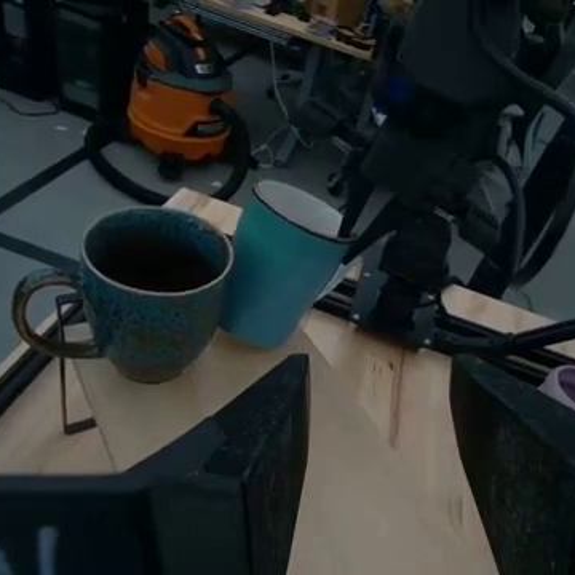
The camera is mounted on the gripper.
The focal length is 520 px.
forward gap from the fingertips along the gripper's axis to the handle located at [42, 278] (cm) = 20.2
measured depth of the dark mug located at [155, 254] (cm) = 39.8
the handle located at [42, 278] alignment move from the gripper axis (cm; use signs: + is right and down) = [-19.5, 4.4]
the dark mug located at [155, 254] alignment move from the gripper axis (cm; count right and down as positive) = [-15.5, 5.3]
